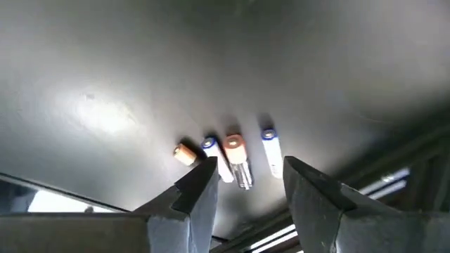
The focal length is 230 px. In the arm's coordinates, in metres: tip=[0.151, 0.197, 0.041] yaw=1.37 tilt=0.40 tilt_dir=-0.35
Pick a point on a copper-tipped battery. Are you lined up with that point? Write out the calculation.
Copper-tipped battery: at (233, 143)
Spot straight below the gripper: (247, 109)
Error right in the picture ≈ -0.007 m
Error up in the picture ≈ -0.025 m
Picture right, in the arm's axes = (cos(yaw), sin(yaw)) = (cos(1.37), sin(1.37)) = (0.199, 0.980)
Picture up, in the arm's axes = (-sin(yaw), cos(yaw)) = (-0.980, 0.199)
Move = error right · picture right + error up · picture up = -0.007 · (0.199, 0.980) + (-0.025) · (-0.980, 0.199) = (0.023, -0.012) m
Target = tip + move = (0.151, 0.197) + (0.023, -0.012) = (0.174, 0.185) m
Distance to move = √(0.023² + (-0.012)²) = 0.026 m
Lined up (within 0.02 m)? 0.026 ≥ 0.02, so no
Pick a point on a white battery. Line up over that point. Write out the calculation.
White battery: at (209, 146)
Spot straight below the gripper: (247, 109)
Error right in the picture ≈ -0.023 m
Error up in the picture ≈ -0.025 m
Picture right, in the arm's axes = (cos(yaw), sin(yaw)) = (cos(1.37), sin(1.37)) = (0.199, 0.980)
Picture up, in the arm's axes = (-sin(yaw), cos(yaw)) = (-0.980, 0.199)
Move = error right · picture right + error up · picture up = -0.023 · (0.199, 0.980) + (-0.025) · (-0.980, 0.199) = (0.020, -0.028) m
Target = tip + move = (0.151, 0.197) + (0.020, -0.028) = (0.171, 0.169) m
Distance to move = √(0.020² + (-0.028)²) = 0.034 m
Lined up already (within 0.02 m)? 0.034 ≥ 0.02, so no
